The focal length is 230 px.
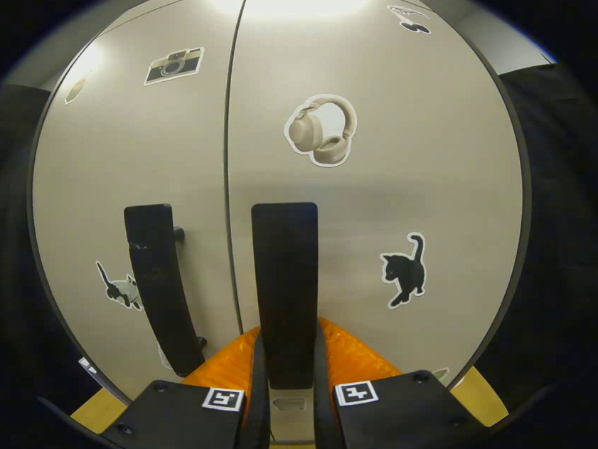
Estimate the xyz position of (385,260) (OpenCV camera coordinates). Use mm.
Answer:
(62, 28, 151)

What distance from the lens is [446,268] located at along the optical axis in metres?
0.16

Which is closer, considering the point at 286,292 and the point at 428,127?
the point at 286,292

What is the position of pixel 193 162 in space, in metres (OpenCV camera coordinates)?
(-0.073, -0.050, 0.143)

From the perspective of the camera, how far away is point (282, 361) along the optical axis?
0.387ft

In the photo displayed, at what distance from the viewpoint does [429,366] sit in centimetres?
17.3

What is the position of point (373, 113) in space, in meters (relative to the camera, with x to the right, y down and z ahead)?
(0.054, -0.089, 0.138)

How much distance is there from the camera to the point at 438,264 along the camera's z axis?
155 mm

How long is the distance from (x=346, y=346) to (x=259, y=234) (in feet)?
0.26

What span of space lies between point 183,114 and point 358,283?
19.1 centimetres

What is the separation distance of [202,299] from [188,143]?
5.23 inches

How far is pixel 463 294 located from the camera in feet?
0.53

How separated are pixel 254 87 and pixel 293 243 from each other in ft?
0.42

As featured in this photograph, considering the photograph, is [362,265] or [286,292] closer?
[286,292]

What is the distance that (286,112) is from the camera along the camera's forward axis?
0.14 meters

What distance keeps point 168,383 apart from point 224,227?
0.11 metres

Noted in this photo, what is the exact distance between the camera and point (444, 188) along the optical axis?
14.7cm

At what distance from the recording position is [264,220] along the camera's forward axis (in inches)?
4.32

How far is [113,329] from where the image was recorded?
0.16 metres

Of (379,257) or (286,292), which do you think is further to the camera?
(379,257)

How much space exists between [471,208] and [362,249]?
0.350 ft
